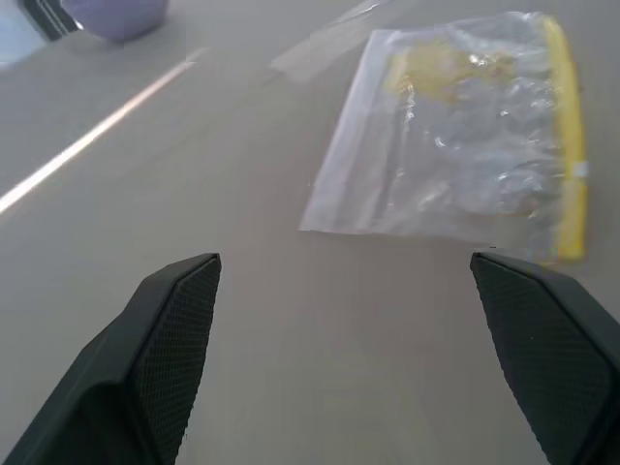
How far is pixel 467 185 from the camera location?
0.209m

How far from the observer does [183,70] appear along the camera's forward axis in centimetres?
38.1

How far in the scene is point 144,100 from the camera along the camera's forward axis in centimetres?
35.9

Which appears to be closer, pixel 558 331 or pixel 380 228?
pixel 558 331

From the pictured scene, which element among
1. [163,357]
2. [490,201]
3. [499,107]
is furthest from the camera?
[499,107]

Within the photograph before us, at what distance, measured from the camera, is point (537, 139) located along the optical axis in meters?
0.218

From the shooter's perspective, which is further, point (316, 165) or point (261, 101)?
point (261, 101)

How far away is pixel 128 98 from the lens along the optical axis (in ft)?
1.209

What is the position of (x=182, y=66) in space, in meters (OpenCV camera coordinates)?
(-0.130, -0.174, 0.388)

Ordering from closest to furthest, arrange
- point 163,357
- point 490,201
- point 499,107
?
point 163,357, point 490,201, point 499,107

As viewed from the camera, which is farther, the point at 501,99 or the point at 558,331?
the point at 501,99

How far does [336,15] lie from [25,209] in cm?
33.3

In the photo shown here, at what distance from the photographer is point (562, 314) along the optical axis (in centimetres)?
6.7

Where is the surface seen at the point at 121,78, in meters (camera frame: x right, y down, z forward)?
(-0.197, -0.166, 0.398)

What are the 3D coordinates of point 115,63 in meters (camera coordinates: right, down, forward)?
(-0.217, -0.195, 0.424)

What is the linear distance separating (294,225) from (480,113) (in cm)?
13.8

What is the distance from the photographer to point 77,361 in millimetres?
61

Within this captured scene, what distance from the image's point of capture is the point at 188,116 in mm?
326

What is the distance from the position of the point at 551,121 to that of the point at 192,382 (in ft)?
0.796

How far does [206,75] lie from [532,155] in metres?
0.292

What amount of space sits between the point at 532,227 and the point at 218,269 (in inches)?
6.16

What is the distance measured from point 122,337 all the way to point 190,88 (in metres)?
0.341

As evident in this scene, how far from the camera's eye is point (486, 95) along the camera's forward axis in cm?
25.0
